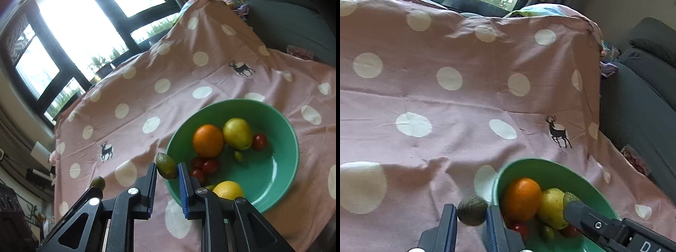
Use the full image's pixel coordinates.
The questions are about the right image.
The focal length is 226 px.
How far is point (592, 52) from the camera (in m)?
0.61
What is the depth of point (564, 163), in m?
0.50
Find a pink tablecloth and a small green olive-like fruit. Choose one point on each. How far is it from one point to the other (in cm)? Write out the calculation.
Pink tablecloth: pixel (364, 99), depth ≈ 38.3 cm
Small green olive-like fruit: pixel (473, 212), depth ≈ 12.9 cm
Gap in the image plane ≈ 25.3 cm
Depth gap = 38.3 - 12.9 = 25.4 cm
Distance = √(gap in the image plane² + depth gap²) = √(25.3² + 25.4²) = 35.9 cm
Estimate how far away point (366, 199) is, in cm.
23.9
